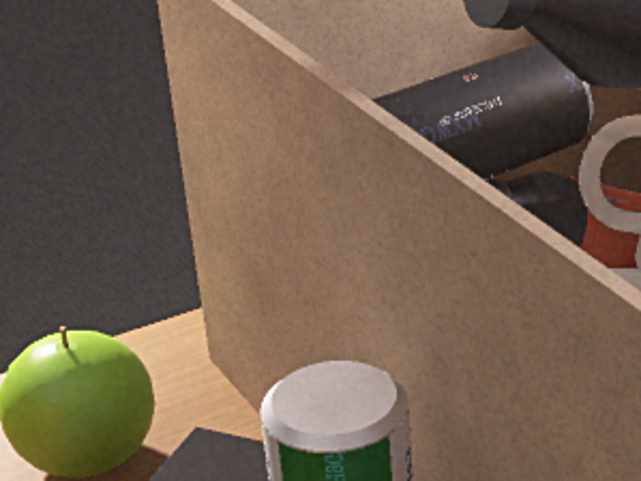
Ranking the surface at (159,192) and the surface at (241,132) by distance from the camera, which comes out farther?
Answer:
That's the surface at (159,192).
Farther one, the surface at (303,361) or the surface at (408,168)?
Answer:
The more distant is the surface at (303,361).
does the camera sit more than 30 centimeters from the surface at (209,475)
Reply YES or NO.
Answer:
YES.
